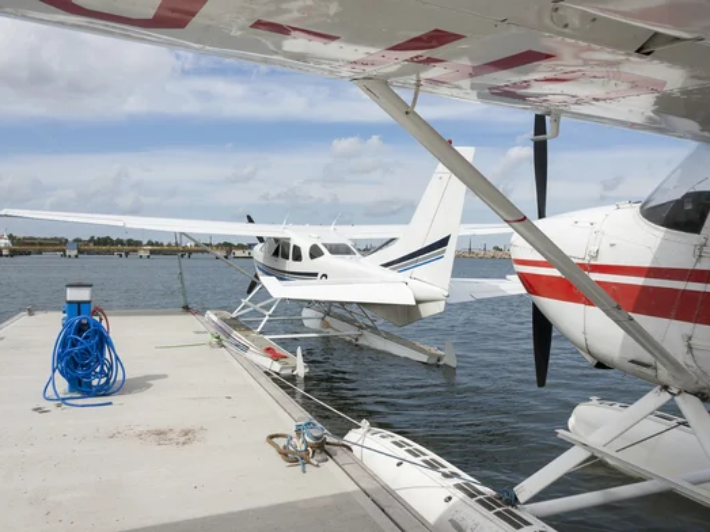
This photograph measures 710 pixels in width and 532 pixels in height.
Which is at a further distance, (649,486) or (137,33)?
(649,486)

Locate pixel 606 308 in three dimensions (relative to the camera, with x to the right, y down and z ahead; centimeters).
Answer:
(173, 30, 403)

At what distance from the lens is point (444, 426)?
928cm

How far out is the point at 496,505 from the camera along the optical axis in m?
4.82

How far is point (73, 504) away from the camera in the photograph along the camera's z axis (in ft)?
13.4

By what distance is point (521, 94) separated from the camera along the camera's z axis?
3.53 metres

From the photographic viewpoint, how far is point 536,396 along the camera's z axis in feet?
37.7

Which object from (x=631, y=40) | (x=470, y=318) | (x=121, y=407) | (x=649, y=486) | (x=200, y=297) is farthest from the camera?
(x=200, y=297)

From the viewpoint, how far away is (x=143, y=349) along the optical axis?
10198mm

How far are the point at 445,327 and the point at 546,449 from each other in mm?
15249

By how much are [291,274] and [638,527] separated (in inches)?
403

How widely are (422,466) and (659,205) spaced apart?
3.12 metres

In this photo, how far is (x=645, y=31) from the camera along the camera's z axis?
7.77ft

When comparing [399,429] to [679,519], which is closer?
[679,519]

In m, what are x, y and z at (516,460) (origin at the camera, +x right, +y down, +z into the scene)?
(2.20, 2.65, 7.92)

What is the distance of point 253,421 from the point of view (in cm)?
617

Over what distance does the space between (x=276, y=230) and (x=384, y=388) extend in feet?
19.9

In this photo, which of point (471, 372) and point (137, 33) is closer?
point (137, 33)

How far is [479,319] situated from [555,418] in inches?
655

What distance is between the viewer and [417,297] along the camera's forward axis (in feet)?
37.9

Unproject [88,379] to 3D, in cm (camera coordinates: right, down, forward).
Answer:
(-324, 138, 695)

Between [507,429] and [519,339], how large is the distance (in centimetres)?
1094

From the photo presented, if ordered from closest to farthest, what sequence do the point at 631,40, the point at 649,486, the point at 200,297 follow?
the point at 631,40 → the point at 649,486 → the point at 200,297
